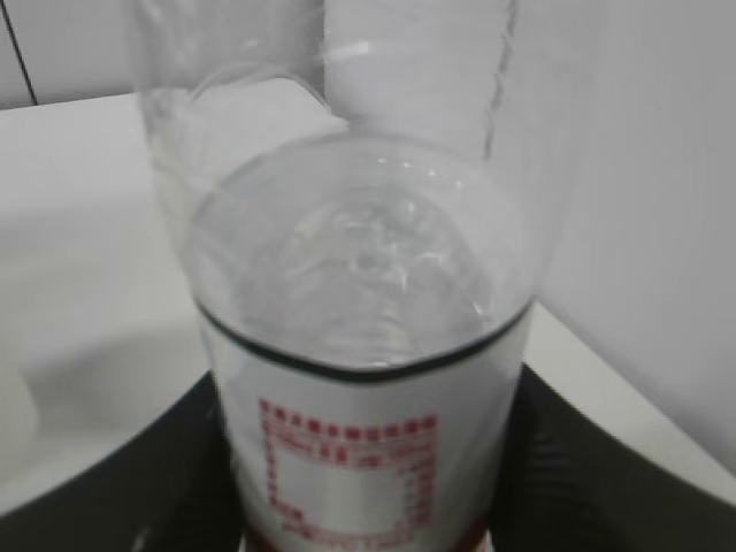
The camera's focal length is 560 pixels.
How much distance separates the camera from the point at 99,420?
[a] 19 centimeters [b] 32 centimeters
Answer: [b] 32 centimeters
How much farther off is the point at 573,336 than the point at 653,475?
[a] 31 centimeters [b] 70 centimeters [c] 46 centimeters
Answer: [a] 31 centimeters
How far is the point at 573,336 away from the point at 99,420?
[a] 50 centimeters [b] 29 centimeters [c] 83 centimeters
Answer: [b] 29 centimeters
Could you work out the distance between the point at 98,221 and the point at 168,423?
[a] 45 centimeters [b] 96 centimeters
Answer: [a] 45 centimeters
